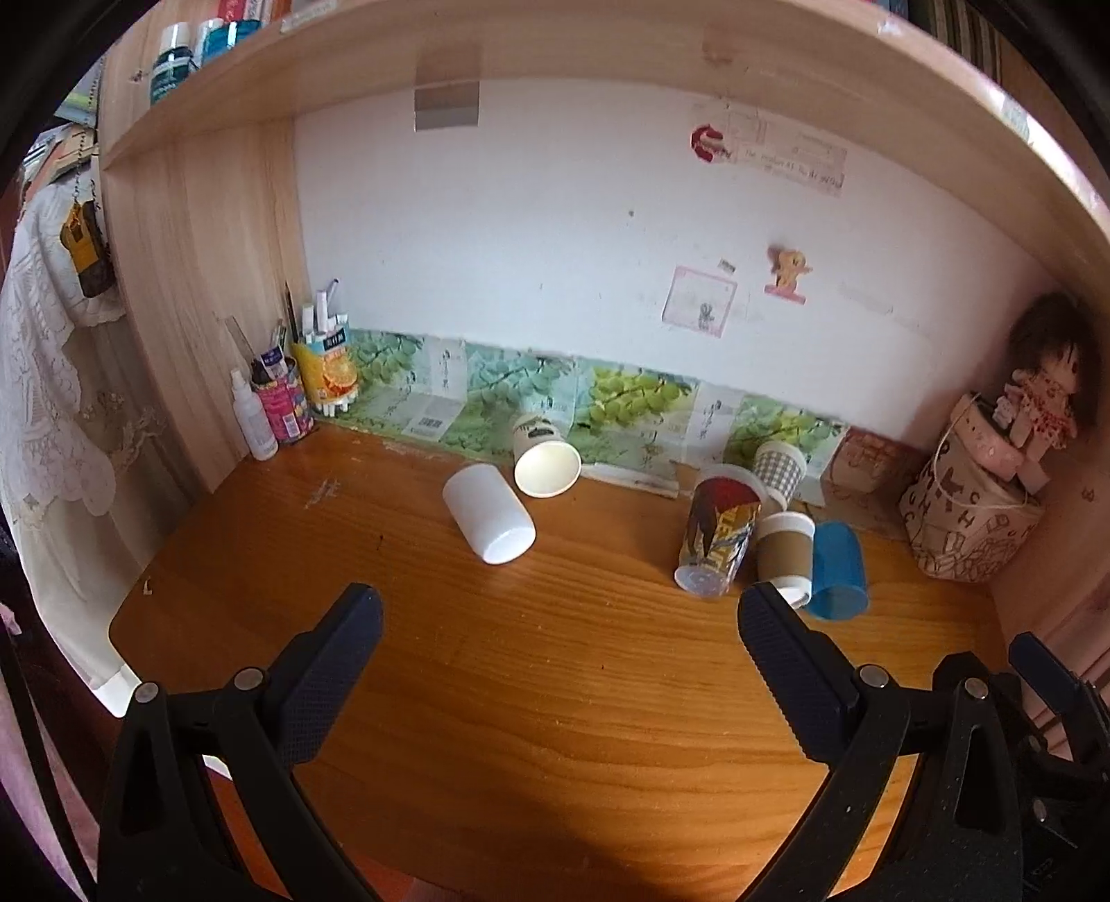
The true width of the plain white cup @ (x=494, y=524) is 6.2 cm.
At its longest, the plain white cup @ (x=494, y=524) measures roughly 10.2 cm.
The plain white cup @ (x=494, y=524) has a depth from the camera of 38.5 cm.
